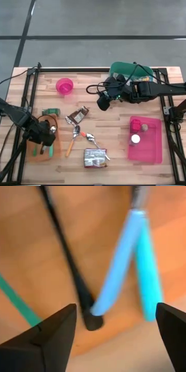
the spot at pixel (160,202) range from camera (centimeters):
10.9
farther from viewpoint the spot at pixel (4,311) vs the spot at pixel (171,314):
spot at pixel (4,311)
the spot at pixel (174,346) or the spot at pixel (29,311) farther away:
spot at pixel (29,311)
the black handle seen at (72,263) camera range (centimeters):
11.8
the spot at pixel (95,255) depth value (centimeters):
12.0
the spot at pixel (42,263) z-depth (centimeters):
11.4
